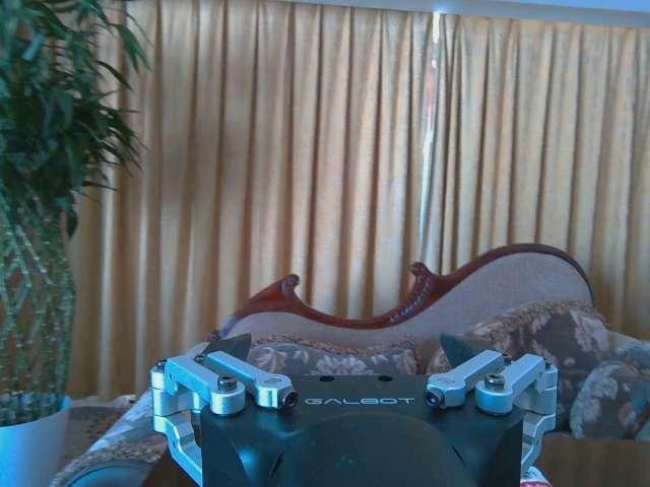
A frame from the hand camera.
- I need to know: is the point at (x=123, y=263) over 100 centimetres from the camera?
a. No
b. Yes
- b
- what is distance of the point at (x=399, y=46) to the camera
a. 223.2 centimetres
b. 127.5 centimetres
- a
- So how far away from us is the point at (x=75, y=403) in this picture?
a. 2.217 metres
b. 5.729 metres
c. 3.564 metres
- a
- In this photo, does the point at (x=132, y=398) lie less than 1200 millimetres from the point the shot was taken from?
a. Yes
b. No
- b
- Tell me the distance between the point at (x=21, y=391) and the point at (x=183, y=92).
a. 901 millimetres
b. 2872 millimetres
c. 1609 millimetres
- c
